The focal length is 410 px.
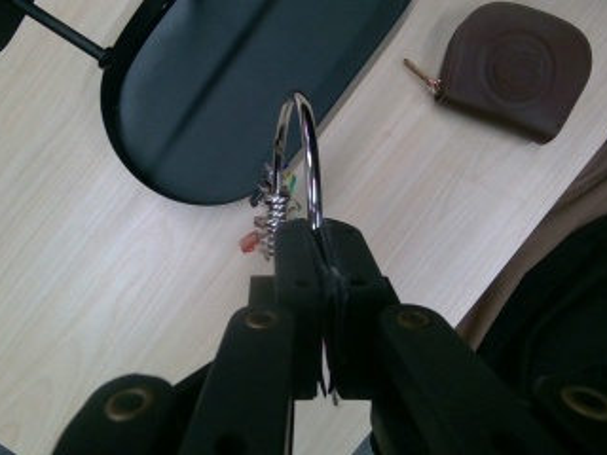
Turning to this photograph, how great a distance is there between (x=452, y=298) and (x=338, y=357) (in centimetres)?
30.5

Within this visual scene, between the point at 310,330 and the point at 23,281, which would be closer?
the point at 310,330

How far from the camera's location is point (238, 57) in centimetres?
32.2

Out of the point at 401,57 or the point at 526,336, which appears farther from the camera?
the point at 526,336

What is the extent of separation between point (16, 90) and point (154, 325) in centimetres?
21.7

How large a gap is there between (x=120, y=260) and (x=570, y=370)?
41.7cm

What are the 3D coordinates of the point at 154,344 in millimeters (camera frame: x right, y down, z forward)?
(-125, 98, 337)

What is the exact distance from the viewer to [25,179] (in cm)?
31.4

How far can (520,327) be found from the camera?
0.417 meters

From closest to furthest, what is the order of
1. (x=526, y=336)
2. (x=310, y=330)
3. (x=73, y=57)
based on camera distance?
(x=310, y=330) < (x=73, y=57) < (x=526, y=336)

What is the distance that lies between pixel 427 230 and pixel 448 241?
0.021 m

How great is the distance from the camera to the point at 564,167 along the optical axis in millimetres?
362

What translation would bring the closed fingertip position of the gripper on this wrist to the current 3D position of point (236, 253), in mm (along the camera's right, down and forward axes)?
(-58, 14, 224)

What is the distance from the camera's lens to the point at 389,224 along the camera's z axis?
35.0cm

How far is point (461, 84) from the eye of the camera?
1.053 feet

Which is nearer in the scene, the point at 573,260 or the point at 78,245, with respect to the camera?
the point at 78,245

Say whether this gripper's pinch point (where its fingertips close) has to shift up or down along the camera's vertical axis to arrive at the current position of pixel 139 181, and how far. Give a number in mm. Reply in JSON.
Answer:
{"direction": "up", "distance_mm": 45}

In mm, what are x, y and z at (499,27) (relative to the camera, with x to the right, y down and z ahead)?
(147, -150, 318)

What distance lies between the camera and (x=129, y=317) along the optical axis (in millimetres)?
333

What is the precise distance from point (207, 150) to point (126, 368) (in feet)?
0.641

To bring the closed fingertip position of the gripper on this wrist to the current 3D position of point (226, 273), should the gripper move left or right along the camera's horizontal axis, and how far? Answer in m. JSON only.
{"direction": "left", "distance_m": 0.066}

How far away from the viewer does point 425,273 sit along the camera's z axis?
0.358 metres

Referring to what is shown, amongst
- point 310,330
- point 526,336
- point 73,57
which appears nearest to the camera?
point 310,330

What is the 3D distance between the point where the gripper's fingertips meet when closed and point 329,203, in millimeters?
233

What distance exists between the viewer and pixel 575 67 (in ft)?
1.068

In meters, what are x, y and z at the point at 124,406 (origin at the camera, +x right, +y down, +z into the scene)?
(-0.024, 0.024, 0.053)

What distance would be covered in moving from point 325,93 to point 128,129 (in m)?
0.160
